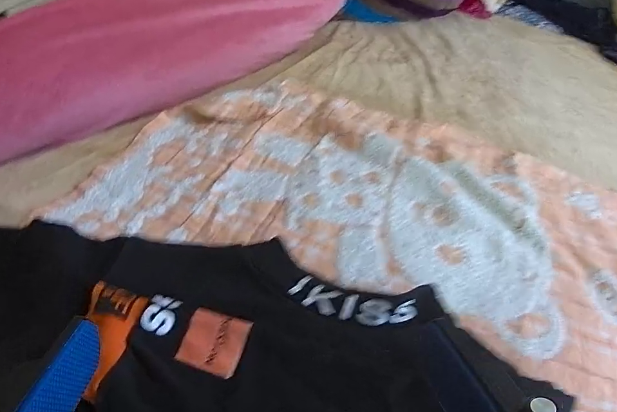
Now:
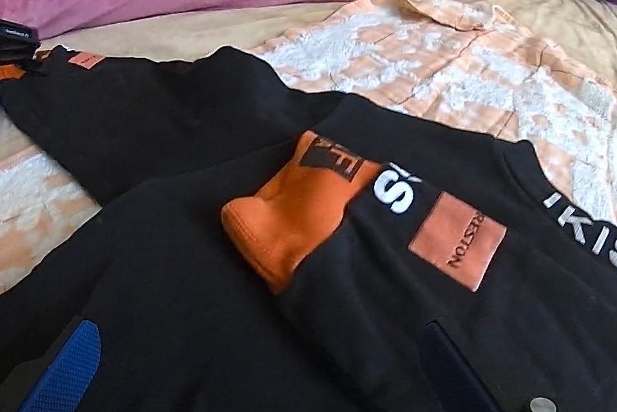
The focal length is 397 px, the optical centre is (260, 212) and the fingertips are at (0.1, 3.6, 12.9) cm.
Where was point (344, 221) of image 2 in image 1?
[126, 349]
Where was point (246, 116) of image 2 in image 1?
[59, 273]
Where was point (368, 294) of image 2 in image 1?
[145, 398]
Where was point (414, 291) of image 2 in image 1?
[178, 388]
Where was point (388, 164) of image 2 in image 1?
[152, 298]
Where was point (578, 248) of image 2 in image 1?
[325, 320]
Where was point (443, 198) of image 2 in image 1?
[196, 314]
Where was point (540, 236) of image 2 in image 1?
[287, 319]
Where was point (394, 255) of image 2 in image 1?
[162, 366]
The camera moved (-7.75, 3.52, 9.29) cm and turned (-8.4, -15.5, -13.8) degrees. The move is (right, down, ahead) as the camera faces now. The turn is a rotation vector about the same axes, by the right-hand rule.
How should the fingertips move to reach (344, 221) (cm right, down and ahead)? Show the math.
Same point in image 1: (126, 349)
Lens distortion: too large to triangulate
Depth by eye: about 18.6 cm
Right of the camera = (x - centre x) * depth / focal length = (344 - 260) * 18.6 / 397 = 3.9 cm
Down from the camera = (y - centre y) * depth / focal length = (221 - 212) * 18.6 / 397 = 0.4 cm
Offset = (right, down, depth) - fingertips = (3.9, 0.4, 18.6) - (0.1, 3.6, 12.9) = (3.8, -3.2, 5.7) cm
Between the fingers? no
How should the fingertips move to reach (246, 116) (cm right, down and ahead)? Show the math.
Same point in image 1: (59, 273)
Lens distortion: too large to triangulate
Depth by eye: about 24.4 cm
Right of the camera: about -0.9 cm
Down from the camera: about -6.1 cm
Offset = (right, down, depth) - fingertips = (-0.9, -6.1, 24.4) - (0.1, 3.6, 12.9) = (-1.0, -9.7, 11.5) cm
Between the fingers? no
